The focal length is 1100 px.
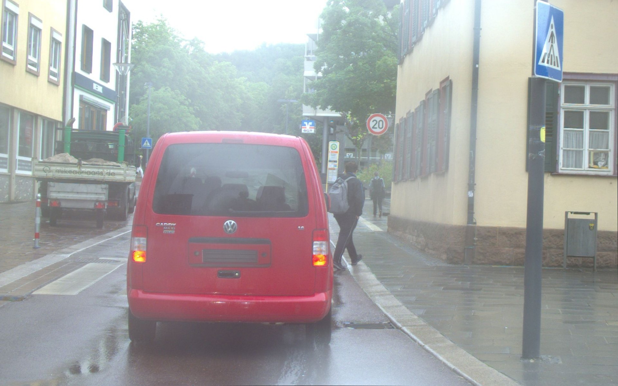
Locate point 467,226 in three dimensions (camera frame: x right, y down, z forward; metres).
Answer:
(2.61, 0.61, 17.95)

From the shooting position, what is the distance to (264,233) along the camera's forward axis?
856 centimetres

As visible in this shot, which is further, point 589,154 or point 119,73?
point 119,73

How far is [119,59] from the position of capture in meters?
49.0

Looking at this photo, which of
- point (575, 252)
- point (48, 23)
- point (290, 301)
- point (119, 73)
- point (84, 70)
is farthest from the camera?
point (119, 73)

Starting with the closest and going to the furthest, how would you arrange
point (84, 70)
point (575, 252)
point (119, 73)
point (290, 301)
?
point (290, 301) < point (575, 252) < point (84, 70) < point (119, 73)

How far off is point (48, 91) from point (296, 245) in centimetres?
3108

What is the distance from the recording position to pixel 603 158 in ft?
59.6

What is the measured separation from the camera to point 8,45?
33080 millimetres

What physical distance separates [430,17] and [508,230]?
317 inches

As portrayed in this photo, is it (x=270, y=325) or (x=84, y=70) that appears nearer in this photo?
(x=270, y=325)

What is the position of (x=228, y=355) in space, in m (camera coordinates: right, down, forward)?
(-0.62, 1.29, 8.63)

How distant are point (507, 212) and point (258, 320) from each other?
10214 mm

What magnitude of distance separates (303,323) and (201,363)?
2.76 ft

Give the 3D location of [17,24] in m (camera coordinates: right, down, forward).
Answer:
(-8.95, -5.06, 34.14)

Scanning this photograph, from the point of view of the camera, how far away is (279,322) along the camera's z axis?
27.9 feet

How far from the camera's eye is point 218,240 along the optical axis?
28.1ft

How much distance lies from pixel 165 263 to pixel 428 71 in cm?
1661

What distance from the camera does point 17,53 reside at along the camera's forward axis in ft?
112

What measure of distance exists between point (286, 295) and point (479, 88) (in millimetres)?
10180

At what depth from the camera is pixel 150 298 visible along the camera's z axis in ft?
28.1

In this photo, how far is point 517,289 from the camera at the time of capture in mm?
17929
